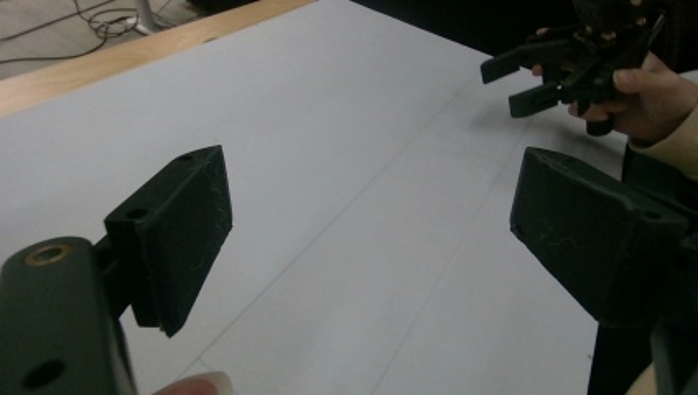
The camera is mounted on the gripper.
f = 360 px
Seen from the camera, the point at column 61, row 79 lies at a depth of 41 cm.
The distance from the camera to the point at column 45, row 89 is 39 cm.
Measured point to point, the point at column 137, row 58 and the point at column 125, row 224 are 49 cm apart.
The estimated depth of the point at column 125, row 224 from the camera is 6 cm.
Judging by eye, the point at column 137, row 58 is 46 cm from the camera.
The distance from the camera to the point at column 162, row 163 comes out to 30 cm.
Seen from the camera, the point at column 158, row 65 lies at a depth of 41 cm.
